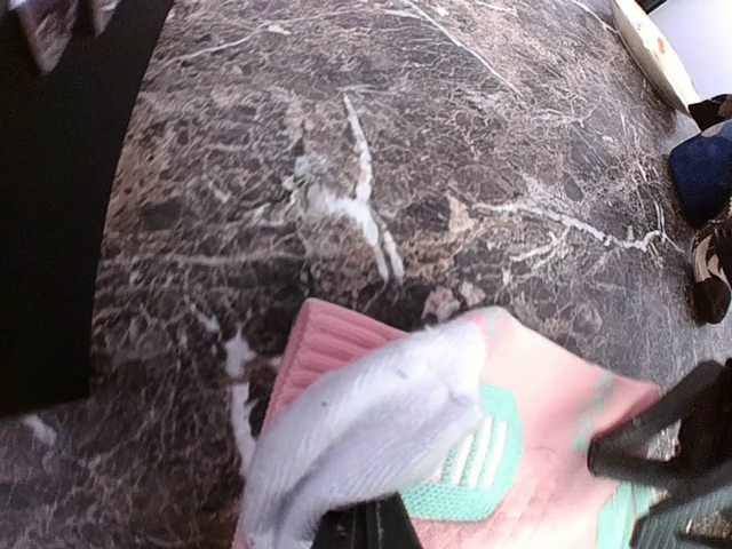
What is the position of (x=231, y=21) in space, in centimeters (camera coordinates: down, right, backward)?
(-9.8, -4.8, -12.4)

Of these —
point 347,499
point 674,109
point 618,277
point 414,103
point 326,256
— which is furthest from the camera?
point 674,109

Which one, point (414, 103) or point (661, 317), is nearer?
point (414, 103)

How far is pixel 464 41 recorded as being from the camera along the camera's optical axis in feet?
0.575

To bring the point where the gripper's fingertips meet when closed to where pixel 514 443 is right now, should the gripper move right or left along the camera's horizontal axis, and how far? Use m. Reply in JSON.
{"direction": "right", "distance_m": 0.051}

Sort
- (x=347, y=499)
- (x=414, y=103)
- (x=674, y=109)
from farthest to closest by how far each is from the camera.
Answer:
(x=674, y=109) > (x=414, y=103) > (x=347, y=499)

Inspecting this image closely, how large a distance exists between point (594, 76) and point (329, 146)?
0.807 ft

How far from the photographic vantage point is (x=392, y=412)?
0.087m

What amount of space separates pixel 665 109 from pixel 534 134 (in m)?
0.298

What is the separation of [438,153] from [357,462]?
0.377 feet

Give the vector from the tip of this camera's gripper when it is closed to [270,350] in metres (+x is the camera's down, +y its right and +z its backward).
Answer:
(-0.031, -0.026, -0.014)

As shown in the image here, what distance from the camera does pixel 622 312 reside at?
174 millimetres

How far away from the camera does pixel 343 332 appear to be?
4.05 inches

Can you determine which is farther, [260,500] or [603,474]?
[603,474]

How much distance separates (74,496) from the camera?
0.073 metres

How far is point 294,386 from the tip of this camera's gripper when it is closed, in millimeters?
30

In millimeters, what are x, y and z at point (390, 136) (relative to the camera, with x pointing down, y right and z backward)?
(-51, 13, -138)

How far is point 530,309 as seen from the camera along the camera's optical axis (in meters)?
0.145

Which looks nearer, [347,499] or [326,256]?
[347,499]

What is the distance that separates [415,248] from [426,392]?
0.054m

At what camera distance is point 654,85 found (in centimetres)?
30.1

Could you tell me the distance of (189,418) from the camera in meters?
0.092

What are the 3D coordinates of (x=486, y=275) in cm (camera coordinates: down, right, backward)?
(0.0, 4.8, -14.0)

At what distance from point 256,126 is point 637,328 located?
0.212 metres

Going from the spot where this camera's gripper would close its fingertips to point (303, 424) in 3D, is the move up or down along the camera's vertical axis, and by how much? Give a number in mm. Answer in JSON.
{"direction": "up", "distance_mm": 19}

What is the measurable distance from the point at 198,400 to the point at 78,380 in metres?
0.033

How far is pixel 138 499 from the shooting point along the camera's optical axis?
0.263 feet
